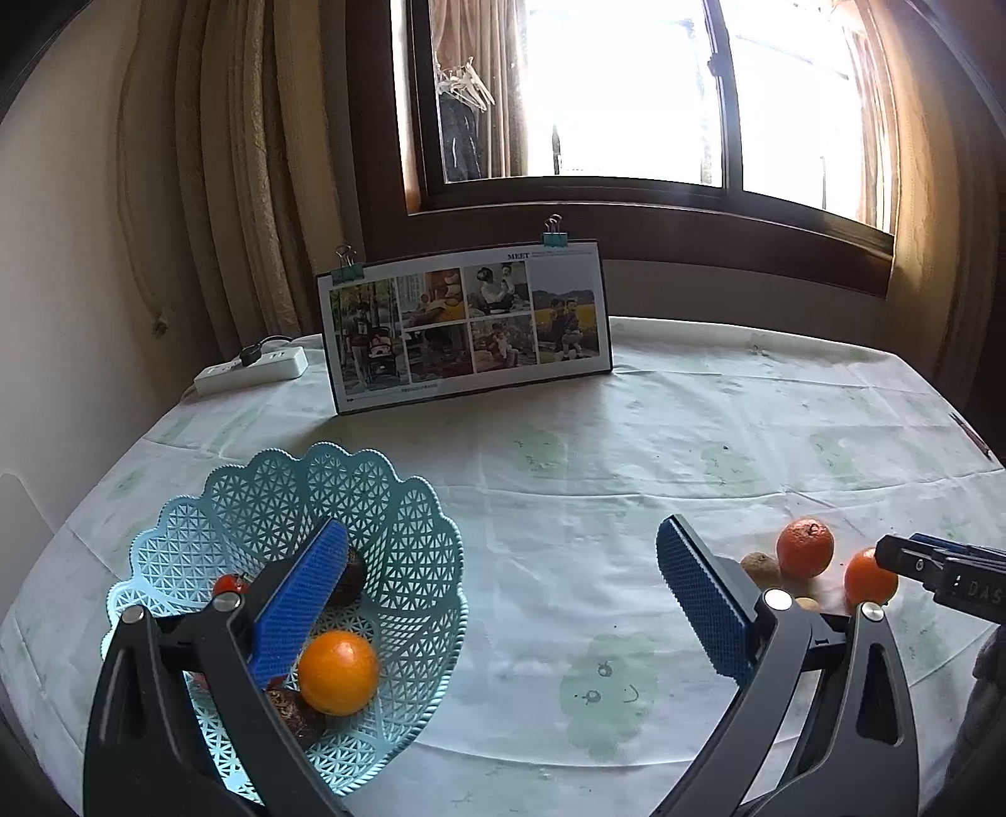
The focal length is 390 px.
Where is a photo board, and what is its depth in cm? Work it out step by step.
Position in the image: (465, 327)
Edge pixels: (454, 254), (476, 390)
Apparent size = sqrt((476 - 454)^2 + (390 - 254)^2) = 138 px
True size ≈ 13.9 cm
Distance from the camera = focal length * true size / apparent size = 390 * 13.9 / 138 = 39.3 cm
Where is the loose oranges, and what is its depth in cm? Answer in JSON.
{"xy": [804, 547], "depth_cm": 16.1}
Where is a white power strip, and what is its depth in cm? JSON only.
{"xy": [251, 371], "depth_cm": 44.7}
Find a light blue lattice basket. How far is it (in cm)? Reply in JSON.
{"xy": [402, 547], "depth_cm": 19.9}
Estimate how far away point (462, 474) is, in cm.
28.6
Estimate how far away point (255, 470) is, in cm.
22.1
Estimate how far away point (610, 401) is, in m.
0.354
